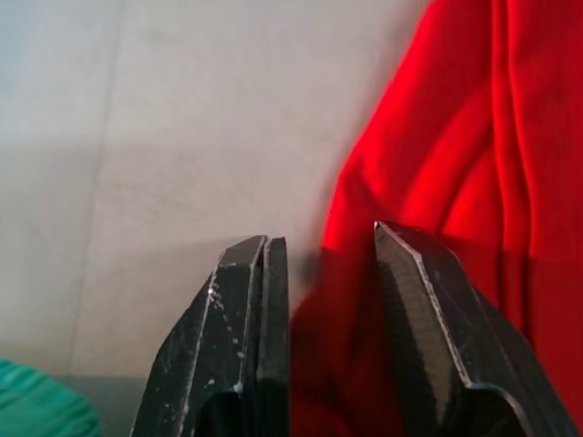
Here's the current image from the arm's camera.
What's the depth to the surface at [35, 68]?
1: 0.121 meters
2: 0.429 meters
3: 0.228 meters
1
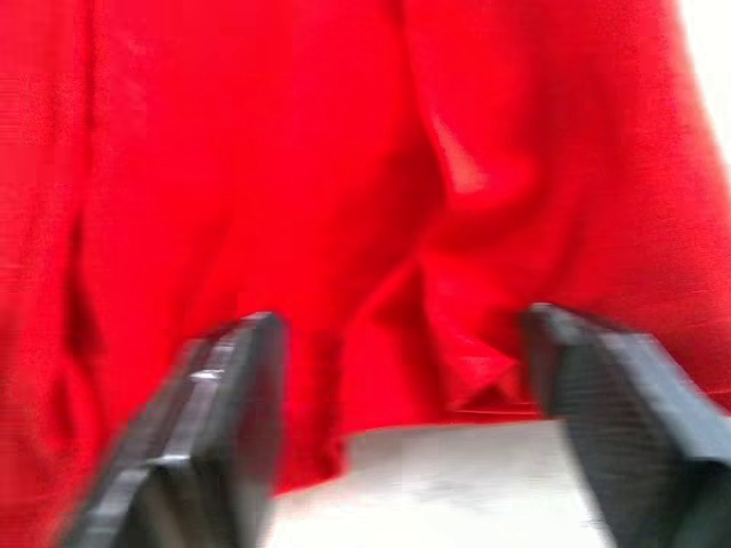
What's the depth to the surface at [562, 193]?
1: 1.015 meters
2: 0.464 meters
3: 0.097 meters
4: 0.212 meters
3
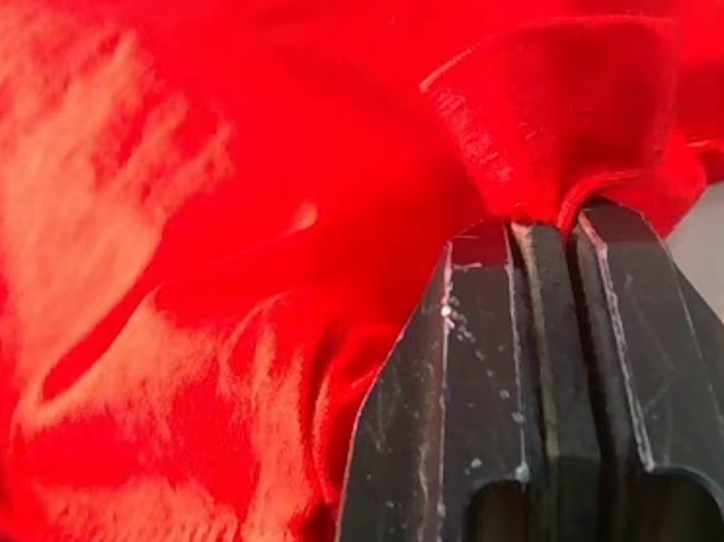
What's the depth to the surface at [445, 459]?
1: 0.058 meters
2: 0.121 meters
3: 0.527 meters
4: 0.253 meters
1
